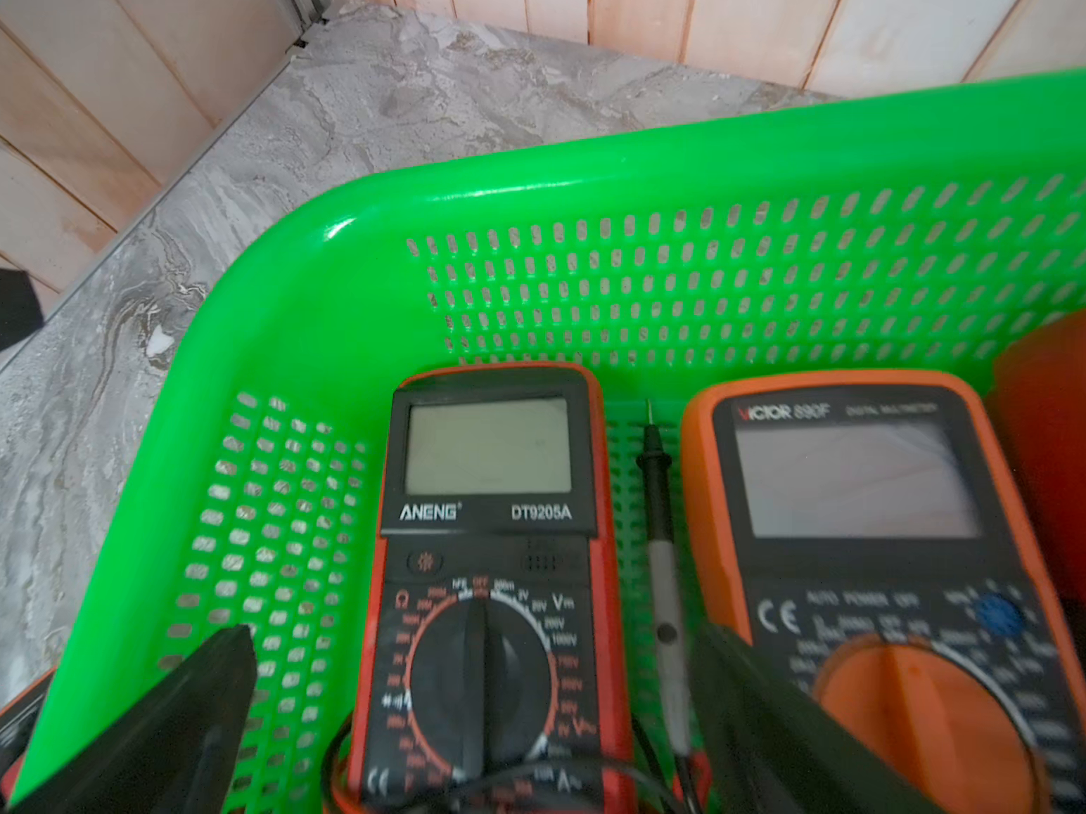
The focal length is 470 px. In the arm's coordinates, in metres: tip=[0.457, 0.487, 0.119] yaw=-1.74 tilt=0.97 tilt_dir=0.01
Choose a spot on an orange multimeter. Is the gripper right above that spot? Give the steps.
Orange multimeter: pixel (866, 548)
Spot straight below the gripper: (527, 654)
Gap right in the picture ≈ 0.094 m
Gap up in the picture ≈ 0.024 m
Picture right, in the arm's axes = (cos(yaw), sin(yaw)) = (cos(-1.74), sin(-1.74)) = (-0.168, -0.986)
Picture up, in the arm's axes = (-sin(yaw), cos(yaw)) = (0.986, -0.168)
Move = gap right * picture right + gap up * picture up = 0.094 * (-0.168, -0.986) + 0.024 * (0.986, -0.168) = (0.008, -0.097) m
Goal = tip + move = (0.457, 0.487) + (0.008, -0.097) = (0.465, 0.390) m
Length of the move = sqrt(0.008^2 + (-0.097)^2) = 0.097 m
Lined up (within 0.02 m)? 0.097 >= 0.02, so no
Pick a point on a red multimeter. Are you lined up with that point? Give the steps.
Red multimeter: pixel (491, 686)
Spot straight below the gripper: (527, 654)
Gap right in the picture ≈ -0.012 m
Gap up in the picture ≈ -0.008 m
Picture right, in the arm's axes = (cos(yaw), sin(yaw)) = (cos(-1.74), sin(-1.74)) = (-0.168, -0.986)
Picture up, in the arm's axes = (-sin(yaw), cos(yaw)) = (0.986, -0.168)
Move = gap right * picture right + gap up * picture up = -0.012 * (-0.168, -0.986) + (-0.008) * (0.986, -0.168) = (-0.006, 0.013) m
Goal = tip + move = (0.457, 0.487) + (-0.006, 0.013) = (0.451, 0.500) m
Length of the move = sqrt((-0.006)^2 + 0.013^2) = 0.014 m
Lined up (within 0.02 m)? 0.014 < 0.02, so yes
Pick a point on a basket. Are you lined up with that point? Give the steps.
Basket: pixel (880, 232)
Spot straight below the gripper: (527, 654)
Gap right in the picture ≈ 0.112 m
Gap up in the picture ≈ 0.100 m
Picture right, in the arm's axes = (cos(yaw), sin(yaw)) = (cos(-1.74), sin(-1.74)) = (-0.168, -0.986)
Picture up, in the arm's axes = (-sin(yaw), cos(yaw)) = (0.986, -0.168)
Move = gap right * picture right + gap up * picture up = 0.112 * (-0.168, -0.986) + 0.100 * (0.986, -0.168) = (0.080, -0.127) m
Goal = tip + move = (0.457, 0.487) + (0.080, -0.127) = (0.537, 0.360) m
Length of the move = sqrt(0.080^2 + (-0.127)^2) = 0.150 m
Lined up (within 0.02 m)? 0.150 >= 0.02, so no
